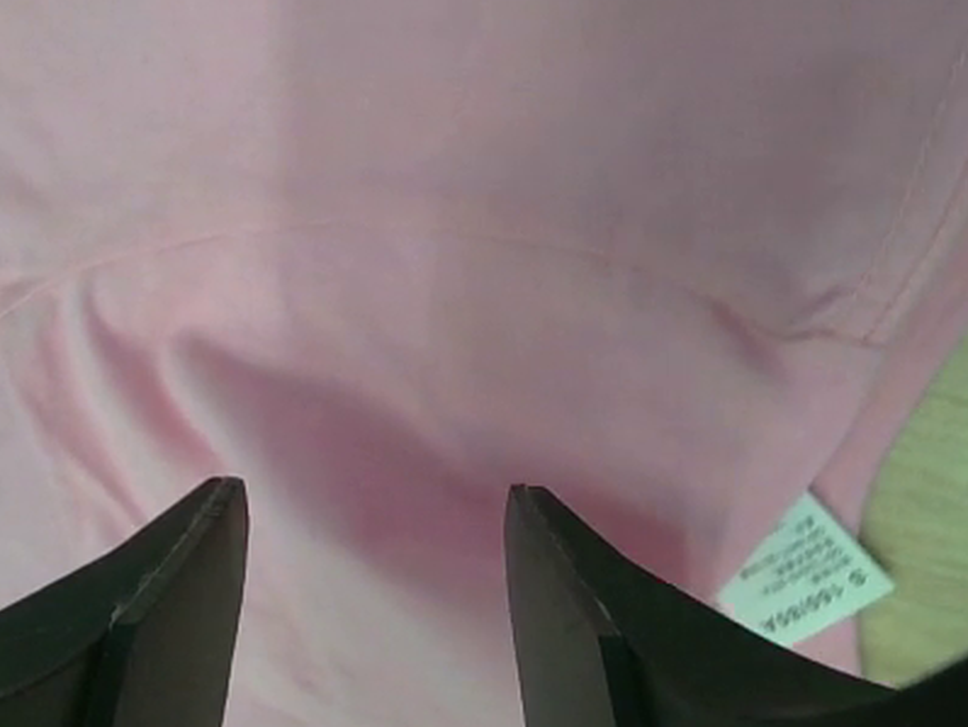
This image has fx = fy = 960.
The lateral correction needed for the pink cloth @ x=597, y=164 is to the right.
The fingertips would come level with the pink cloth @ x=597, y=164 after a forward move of 2.6 inches.
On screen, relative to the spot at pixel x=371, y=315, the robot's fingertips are lower.
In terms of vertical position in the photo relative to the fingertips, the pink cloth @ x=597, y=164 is further up.
